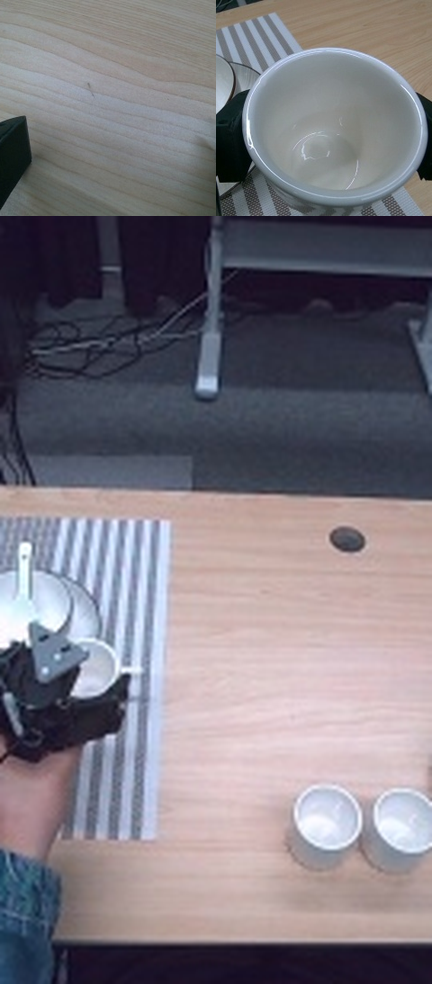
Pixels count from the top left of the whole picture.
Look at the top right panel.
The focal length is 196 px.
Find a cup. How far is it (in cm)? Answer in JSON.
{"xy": [334, 131], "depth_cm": 12.2}
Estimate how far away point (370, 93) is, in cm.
9.9
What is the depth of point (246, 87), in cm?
25.1
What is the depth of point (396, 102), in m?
0.090
